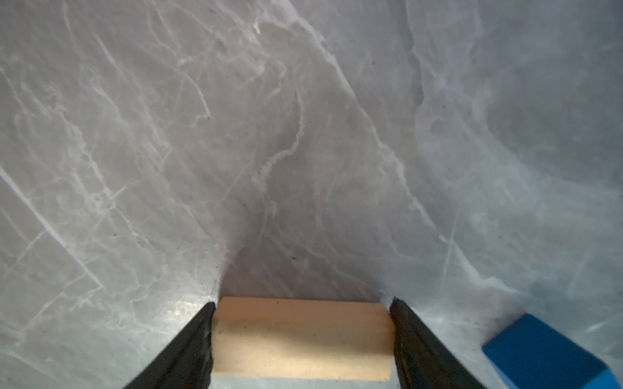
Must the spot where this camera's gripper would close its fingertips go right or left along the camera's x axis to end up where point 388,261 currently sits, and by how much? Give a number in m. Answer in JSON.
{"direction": "right", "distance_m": 0.040}

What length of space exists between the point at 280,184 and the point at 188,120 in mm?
45

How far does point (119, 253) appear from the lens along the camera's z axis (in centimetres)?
9.6

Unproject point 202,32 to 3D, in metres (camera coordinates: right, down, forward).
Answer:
(-0.040, -0.058, 0.086)

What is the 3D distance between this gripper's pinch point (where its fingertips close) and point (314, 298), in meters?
0.011

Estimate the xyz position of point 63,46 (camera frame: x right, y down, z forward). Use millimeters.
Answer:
(-94, -52, 84)

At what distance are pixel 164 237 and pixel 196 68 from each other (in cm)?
6.8

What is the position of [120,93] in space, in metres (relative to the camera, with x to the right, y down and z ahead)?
(-0.074, -0.036, 0.088)

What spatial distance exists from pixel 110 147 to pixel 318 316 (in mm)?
108

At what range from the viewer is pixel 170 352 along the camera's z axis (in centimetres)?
6.7

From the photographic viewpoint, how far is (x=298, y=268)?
0.101 metres

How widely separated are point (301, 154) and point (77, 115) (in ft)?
0.301

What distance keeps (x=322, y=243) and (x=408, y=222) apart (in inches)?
1.60

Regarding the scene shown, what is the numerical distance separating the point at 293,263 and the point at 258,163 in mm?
45

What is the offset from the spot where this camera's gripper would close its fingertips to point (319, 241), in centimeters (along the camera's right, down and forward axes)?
(0.8, -2.8, 0.5)

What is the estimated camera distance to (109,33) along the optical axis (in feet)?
0.278

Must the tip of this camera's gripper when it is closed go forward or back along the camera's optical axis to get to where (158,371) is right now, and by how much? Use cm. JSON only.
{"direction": "back", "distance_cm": 3.4}

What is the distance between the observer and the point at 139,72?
87 mm

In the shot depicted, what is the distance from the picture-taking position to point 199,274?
0.324ft

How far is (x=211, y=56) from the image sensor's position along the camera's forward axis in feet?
0.287

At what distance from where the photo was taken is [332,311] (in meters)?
0.095

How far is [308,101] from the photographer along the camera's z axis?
92 millimetres
